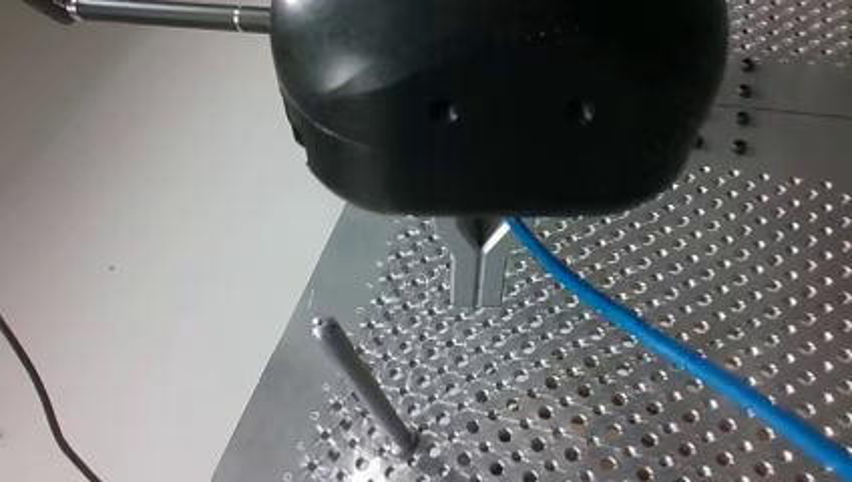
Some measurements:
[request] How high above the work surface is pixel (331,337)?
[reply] Its height is 15.1 centimeters.
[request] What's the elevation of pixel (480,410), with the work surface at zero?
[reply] It's 0.0 centimeters up.
